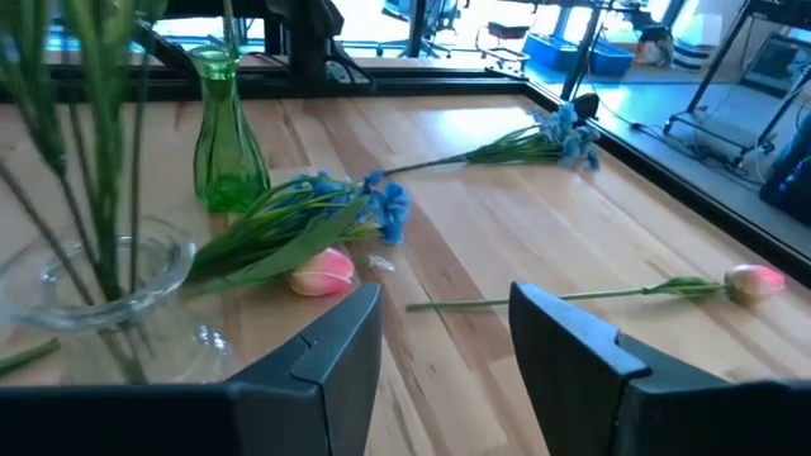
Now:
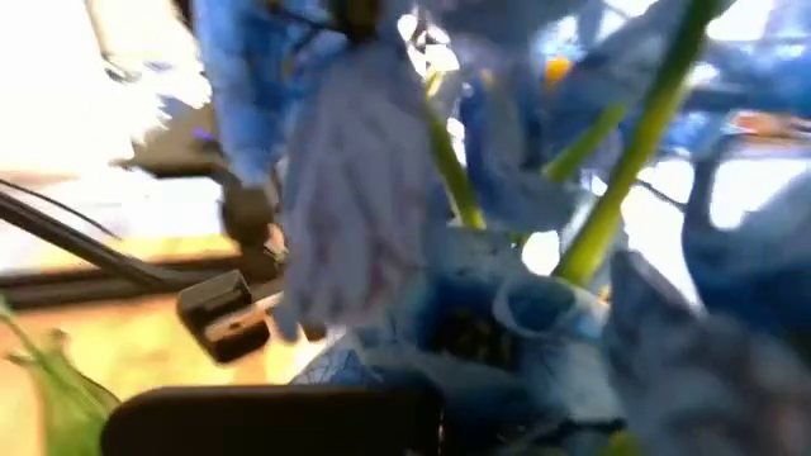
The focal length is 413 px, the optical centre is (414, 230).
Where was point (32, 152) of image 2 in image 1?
out of view
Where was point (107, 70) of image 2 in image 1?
out of view
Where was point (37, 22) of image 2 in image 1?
out of view
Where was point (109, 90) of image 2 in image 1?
out of view
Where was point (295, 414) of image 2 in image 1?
on the gripper
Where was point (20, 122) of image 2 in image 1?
out of view
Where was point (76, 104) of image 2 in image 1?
out of view
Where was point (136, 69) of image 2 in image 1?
out of view
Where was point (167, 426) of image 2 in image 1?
on the gripper
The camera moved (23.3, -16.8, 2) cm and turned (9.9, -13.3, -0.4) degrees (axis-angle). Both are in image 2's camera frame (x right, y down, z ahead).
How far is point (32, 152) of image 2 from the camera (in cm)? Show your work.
Same point in image 1: out of view, so can't triangulate
Depth by eye ≈ 272.6 cm
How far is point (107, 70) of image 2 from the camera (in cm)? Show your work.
Same point in image 1: out of view, so can't triangulate
Depth by eye ≈ 256.2 cm
